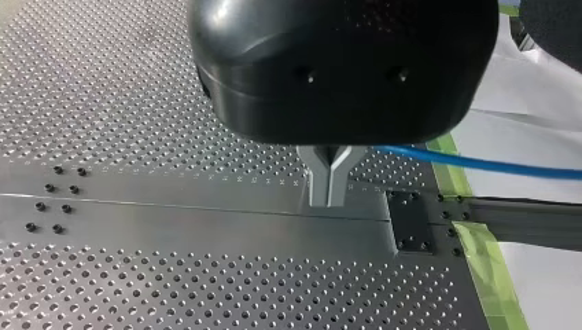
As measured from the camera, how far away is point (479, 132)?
72.2 cm

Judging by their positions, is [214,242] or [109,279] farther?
[214,242]

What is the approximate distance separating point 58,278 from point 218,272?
17.4 centimetres

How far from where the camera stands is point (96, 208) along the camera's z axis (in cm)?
52.4

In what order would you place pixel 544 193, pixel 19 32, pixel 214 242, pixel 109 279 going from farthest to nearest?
1. pixel 19 32
2. pixel 544 193
3. pixel 214 242
4. pixel 109 279

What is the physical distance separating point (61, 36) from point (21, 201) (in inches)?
14.43

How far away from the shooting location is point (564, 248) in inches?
23.16

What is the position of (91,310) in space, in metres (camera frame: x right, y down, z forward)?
(-0.218, 0.141, 0.447)

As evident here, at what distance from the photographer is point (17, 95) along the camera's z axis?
635 mm

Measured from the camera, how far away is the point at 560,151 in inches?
28.51

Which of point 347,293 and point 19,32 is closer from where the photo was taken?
point 347,293

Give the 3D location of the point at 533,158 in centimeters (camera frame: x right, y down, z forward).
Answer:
(39.8, -3.2, 70.1)

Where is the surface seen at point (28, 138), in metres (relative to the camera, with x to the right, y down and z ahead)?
(-0.373, -0.055, 0.583)

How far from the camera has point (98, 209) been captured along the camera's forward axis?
0.524 metres

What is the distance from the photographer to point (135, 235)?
1.662 feet

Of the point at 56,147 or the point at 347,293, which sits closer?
the point at 347,293

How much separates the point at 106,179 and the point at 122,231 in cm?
8.9

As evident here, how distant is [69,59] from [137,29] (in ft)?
0.470

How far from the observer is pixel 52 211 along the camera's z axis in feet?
1.685

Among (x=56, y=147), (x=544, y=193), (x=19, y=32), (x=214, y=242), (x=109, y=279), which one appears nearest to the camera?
(x=109, y=279)

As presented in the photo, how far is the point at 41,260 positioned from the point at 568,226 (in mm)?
705

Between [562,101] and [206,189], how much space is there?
719 millimetres

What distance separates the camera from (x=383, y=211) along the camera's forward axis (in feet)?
1.908
